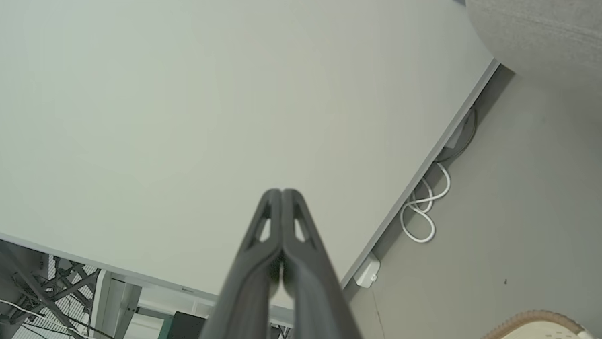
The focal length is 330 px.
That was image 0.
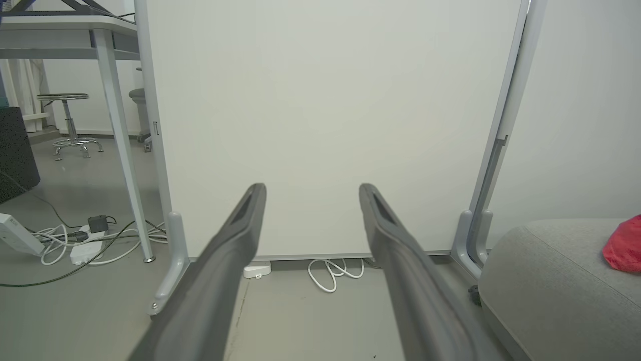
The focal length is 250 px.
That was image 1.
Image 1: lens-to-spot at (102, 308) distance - 680mm
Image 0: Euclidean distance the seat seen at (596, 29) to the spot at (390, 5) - 482mm
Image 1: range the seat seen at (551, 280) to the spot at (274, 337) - 641mm
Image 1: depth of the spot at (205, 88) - 639mm
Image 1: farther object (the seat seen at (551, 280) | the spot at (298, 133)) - the spot at (298, 133)
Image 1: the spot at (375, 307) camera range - 740mm
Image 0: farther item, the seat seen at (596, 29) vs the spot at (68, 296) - the spot at (68, 296)
